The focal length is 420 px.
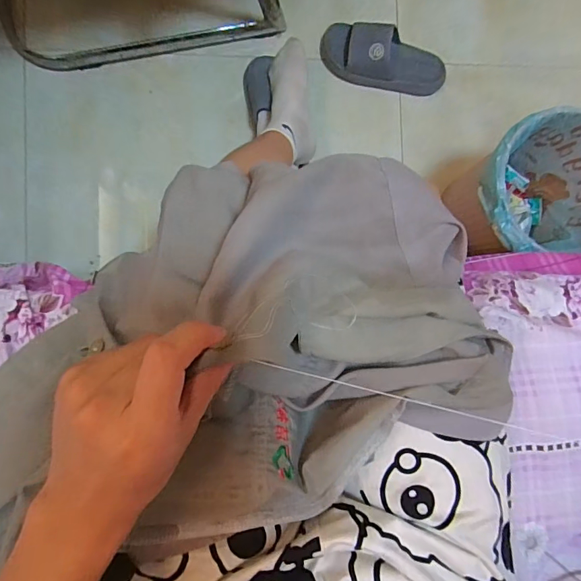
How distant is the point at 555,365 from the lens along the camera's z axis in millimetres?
482

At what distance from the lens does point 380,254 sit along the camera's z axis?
350 millimetres

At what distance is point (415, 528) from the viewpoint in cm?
33.5

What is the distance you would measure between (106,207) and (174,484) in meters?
0.736

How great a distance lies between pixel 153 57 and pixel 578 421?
949 mm

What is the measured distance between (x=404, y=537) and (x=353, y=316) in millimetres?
180

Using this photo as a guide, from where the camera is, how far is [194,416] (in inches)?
9.48

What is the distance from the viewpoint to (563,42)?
93.5 centimetres

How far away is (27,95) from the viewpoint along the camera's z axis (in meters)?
0.838

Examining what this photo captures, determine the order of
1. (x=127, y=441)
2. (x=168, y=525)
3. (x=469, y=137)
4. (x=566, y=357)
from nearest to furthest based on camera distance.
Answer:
(x=127, y=441) → (x=168, y=525) → (x=566, y=357) → (x=469, y=137)

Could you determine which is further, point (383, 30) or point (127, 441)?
point (383, 30)

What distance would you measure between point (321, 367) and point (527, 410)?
0.893ft

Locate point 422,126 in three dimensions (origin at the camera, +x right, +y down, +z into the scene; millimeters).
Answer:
(297, -369, 943)

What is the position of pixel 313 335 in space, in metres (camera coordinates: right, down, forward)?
(0.018, 0.035, 0.325)

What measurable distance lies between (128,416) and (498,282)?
466mm

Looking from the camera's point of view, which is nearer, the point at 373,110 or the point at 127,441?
the point at 127,441

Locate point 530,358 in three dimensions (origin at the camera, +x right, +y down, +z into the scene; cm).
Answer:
(27.3, 7.8, 47.8)

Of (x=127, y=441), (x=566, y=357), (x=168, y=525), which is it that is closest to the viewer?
(x=127, y=441)

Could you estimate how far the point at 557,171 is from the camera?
2.689ft

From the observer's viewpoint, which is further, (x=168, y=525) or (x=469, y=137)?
(x=469, y=137)

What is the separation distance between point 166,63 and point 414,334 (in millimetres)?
801

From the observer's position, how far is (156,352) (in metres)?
0.191

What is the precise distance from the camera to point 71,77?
0.841m
